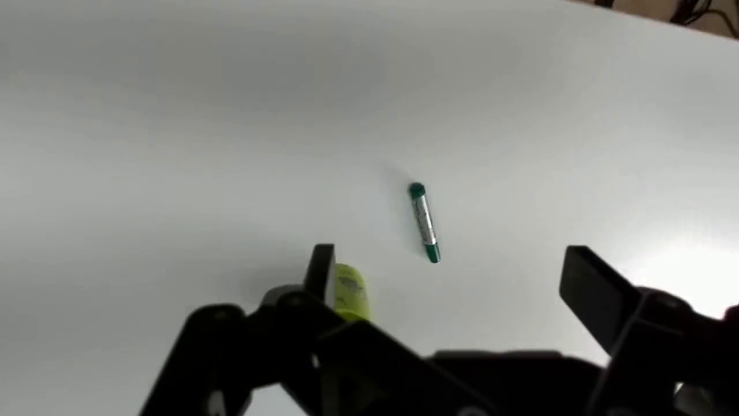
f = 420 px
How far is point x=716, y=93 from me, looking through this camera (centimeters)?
Its depth is about 52.6 centimeters.

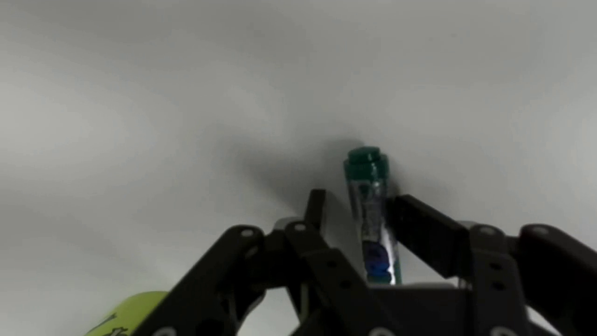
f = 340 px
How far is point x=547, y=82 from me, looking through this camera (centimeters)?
Its depth is about 14.9 centimeters.

